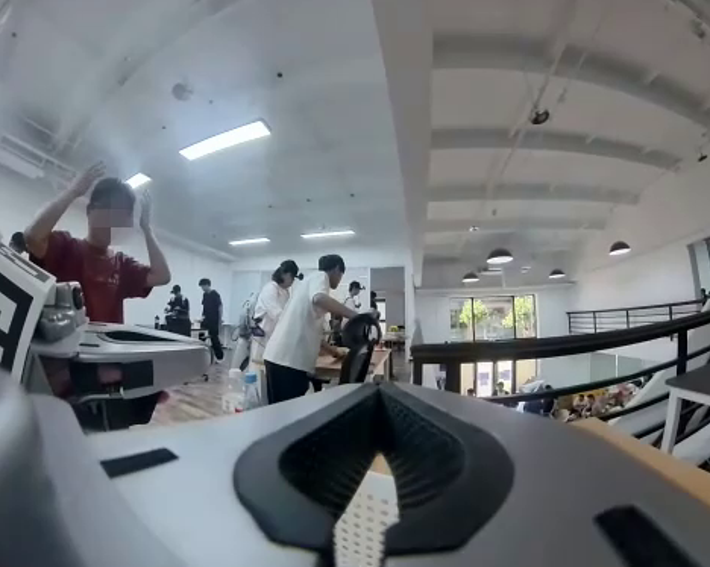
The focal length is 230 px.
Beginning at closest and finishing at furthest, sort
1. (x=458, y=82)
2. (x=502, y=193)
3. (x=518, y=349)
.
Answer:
1. (x=518, y=349)
2. (x=458, y=82)
3. (x=502, y=193)

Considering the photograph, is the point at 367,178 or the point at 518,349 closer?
the point at 518,349

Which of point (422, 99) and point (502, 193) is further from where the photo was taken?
point (502, 193)

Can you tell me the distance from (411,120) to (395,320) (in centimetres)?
476.3

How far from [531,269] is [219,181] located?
24.469 feet

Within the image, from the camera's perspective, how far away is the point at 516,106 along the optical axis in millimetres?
1995

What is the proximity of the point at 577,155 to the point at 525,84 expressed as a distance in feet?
6.14

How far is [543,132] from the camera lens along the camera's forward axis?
7.487ft

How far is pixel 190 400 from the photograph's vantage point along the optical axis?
7.928 ft

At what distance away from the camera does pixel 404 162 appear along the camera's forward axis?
1383 millimetres

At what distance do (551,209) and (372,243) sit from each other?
422.3cm

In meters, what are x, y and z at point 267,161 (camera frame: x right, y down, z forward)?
(-1.483, -1.999, 3.434)

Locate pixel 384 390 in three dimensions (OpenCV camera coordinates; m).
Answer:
(0.013, 0.049, 0.099)

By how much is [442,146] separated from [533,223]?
3283 mm

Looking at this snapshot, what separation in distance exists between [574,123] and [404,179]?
3.06 m

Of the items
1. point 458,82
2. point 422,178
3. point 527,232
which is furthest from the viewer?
point 527,232

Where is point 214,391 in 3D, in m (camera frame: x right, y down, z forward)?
(-1.965, 1.508, 2.831)

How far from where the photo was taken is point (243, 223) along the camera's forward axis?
18.499 ft

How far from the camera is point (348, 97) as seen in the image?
224.9 cm

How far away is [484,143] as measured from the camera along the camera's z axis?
2.64m

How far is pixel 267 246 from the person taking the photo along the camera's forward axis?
19.125 feet

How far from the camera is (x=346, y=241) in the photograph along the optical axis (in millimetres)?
5609

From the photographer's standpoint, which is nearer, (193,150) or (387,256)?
(193,150)
